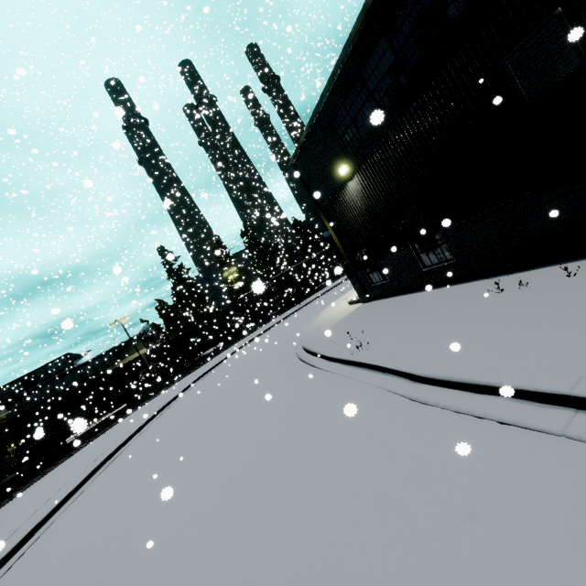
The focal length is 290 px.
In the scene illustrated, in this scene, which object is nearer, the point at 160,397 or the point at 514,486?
the point at 514,486

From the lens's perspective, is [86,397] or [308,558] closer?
[308,558]

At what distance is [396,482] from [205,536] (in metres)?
3.33

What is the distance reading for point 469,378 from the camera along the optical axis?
14.5ft

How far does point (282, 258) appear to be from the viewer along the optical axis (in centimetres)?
5434

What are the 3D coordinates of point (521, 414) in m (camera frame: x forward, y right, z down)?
(3.59, 2.80, 1.48)

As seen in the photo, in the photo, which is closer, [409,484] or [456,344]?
[409,484]

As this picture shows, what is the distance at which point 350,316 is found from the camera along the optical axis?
44.8 feet

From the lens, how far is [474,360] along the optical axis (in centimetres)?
484

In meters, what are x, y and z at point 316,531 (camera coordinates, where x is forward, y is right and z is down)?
(3.67, 0.29, 2.99)

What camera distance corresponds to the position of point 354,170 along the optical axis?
11.0m

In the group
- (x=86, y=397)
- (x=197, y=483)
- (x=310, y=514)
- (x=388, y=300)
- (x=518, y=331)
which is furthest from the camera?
(x=86, y=397)

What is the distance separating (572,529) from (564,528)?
0.17ft

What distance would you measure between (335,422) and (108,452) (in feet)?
44.1

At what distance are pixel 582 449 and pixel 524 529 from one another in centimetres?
106

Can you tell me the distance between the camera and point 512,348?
15.1 ft

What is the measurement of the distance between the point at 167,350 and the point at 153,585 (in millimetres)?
34150

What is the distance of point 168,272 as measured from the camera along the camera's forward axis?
5006 centimetres

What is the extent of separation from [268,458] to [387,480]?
296cm

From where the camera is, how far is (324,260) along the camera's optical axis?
4388cm

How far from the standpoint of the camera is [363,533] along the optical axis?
332 cm

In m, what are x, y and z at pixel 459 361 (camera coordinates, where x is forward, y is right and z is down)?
(5.07, 2.88, 1.18)

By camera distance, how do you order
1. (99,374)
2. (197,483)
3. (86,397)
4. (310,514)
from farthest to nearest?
(99,374)
(86,397)
(197,483)
(310,514)
